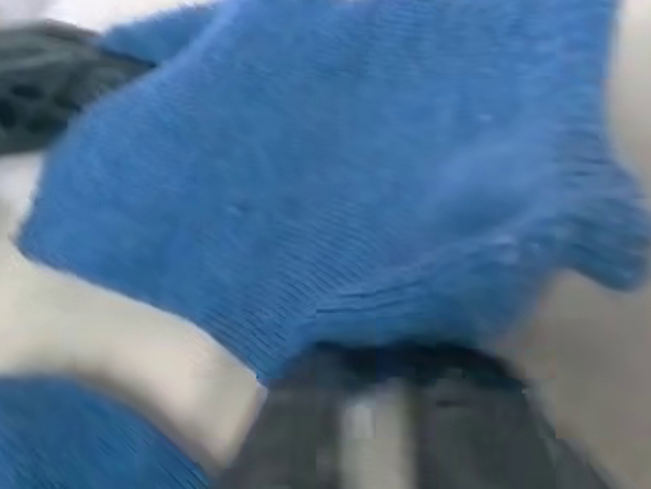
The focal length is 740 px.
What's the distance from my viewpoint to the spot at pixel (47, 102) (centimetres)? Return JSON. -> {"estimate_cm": 17.5}
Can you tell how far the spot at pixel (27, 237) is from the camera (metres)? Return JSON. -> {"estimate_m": 0.148}
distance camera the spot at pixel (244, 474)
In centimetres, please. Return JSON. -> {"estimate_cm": 6.7}
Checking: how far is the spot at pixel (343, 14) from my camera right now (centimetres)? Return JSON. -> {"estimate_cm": 13.8}
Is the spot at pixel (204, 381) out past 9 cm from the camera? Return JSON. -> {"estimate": true}
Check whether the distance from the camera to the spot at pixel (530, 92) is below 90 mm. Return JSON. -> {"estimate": false}
